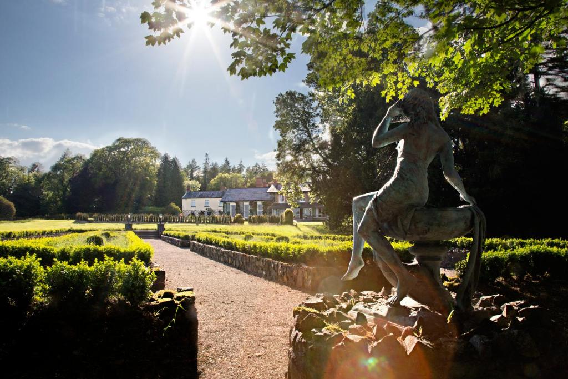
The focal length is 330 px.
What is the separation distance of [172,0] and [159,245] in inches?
812

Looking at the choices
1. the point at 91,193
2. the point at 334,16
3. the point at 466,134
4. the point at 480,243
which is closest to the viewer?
the point at 480,243

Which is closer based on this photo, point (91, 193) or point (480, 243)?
point (480, 243)

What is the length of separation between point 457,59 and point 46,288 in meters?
6.73

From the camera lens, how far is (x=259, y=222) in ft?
140

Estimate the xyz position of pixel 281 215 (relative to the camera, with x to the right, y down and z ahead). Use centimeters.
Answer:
(-33, 345, 4306)

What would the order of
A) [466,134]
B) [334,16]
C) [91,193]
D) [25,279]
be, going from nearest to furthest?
[25,279] → [334,16] → [466,134] → [91,193]

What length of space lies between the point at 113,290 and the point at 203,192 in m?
68.1

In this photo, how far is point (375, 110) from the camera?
24.7 metres

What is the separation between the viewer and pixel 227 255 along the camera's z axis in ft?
45.4

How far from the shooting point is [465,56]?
22.1ft

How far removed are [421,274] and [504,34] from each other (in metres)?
4.76

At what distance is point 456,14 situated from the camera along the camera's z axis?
3.87 metres

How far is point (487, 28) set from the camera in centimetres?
439

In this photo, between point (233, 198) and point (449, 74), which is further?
point (233, 198)

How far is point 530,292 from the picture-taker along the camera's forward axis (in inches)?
292

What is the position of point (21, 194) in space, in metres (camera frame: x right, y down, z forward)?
(-44.57, 0.80, 56.00)

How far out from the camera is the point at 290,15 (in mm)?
5090

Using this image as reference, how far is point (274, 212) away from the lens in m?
60.5

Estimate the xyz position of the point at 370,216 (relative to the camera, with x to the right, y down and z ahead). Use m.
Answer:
(0.99, 0.31, 3.76)

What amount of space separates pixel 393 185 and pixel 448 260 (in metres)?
11.7

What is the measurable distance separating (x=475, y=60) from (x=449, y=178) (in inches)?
129

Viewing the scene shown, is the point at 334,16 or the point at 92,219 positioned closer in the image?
the point at 334,16
